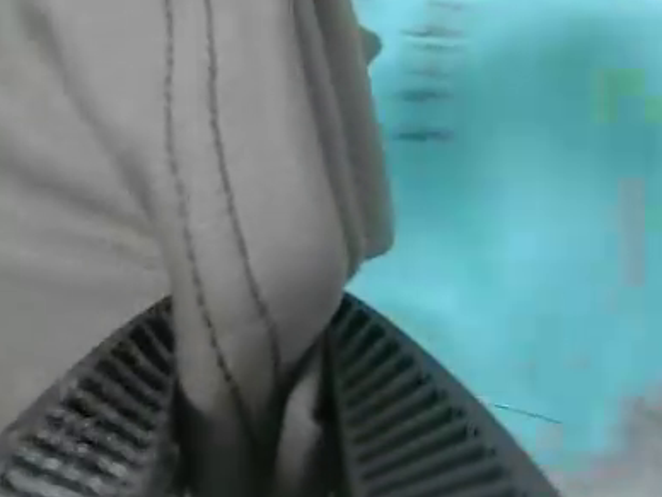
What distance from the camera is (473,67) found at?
0.798 ft

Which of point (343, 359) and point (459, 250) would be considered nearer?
point (343, 359)

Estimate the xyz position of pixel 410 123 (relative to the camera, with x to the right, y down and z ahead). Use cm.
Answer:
(2.6, -4.1, 25.0)

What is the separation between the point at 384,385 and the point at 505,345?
14.2 cm

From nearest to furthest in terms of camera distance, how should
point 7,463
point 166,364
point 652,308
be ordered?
point 7,463
point 166,364
point 652,308

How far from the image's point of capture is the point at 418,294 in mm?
248

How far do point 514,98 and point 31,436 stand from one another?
187 millimetres

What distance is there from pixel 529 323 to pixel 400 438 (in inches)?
5.99

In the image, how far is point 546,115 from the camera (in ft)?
0.78

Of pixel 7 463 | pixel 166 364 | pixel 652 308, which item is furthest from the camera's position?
pixel 652 308

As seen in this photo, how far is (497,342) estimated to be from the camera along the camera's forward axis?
0.24m

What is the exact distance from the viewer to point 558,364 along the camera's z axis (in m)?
0.24

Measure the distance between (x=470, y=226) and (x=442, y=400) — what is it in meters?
0.15

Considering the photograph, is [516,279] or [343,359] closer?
[343,359]

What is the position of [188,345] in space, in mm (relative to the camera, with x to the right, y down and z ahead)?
(-20, 14, 111)

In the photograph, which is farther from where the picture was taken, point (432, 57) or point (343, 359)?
point (432, 57)

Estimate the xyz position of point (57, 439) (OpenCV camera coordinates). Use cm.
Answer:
(-3.2, 2.2, 9.2)

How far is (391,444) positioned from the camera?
97mm

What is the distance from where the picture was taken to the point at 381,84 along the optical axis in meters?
0.25

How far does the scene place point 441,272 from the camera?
0.810ft

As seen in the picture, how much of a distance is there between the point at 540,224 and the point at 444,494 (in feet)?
0.53

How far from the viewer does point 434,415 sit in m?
0.10

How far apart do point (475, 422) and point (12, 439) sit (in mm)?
56
